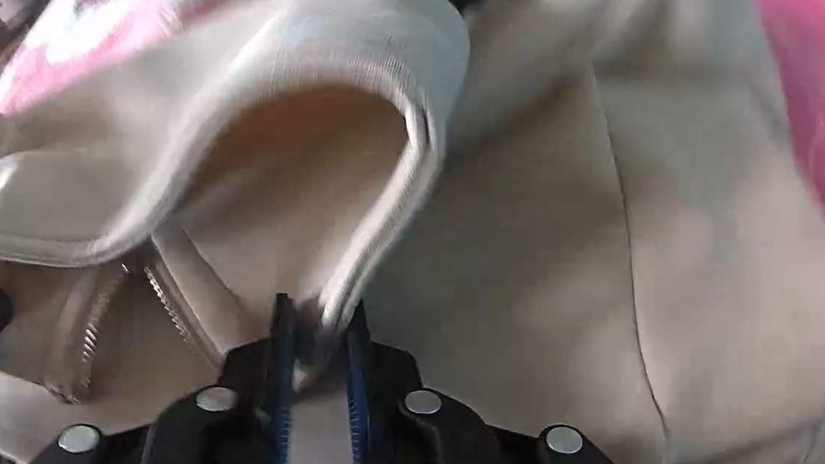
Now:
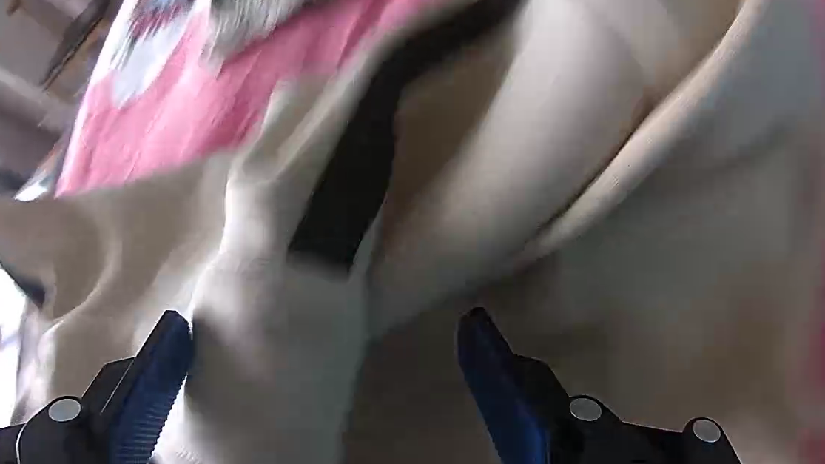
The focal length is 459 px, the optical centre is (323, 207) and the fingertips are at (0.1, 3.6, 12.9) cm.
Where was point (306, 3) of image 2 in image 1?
out of view
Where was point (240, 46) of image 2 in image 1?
[208, 0]
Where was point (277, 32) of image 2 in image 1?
out of view
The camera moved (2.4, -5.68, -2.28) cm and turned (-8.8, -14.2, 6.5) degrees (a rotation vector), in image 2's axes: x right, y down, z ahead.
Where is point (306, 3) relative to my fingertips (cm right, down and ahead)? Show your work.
Match in image 1: out of view, so can't triangulate
Depth by eye ≈ 23.4 cm
Right of the camera ≈ -0.9 cm
Down from the camera ≈ -11.2 cm
From the fingertips = (right, down, depth) − fingertips = (-0.9, -11.2, 23.4) − (0.1, 3.6, 12.9) = (-1.0, -14.8, 10.5) cm
If I closed now, would that point be between the fingertips? no
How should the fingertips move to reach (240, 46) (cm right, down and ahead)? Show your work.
Match in image 1: (208, 0)
Lens distortion: too large to triangulate
Depth by eye ≈ 26.0 cm
Right of the camera ≈ -4.9 cm
Down from the camera ≈ -9.7 cm
From the fingertips = (right, down, depth) − fingertips = (-4.9, -9.7, 26.0) − (0.1, 3.6, 12.9) = (-5.0, -13.3, 13.1) cm
If I closed now, would that point be between the fingertips? no
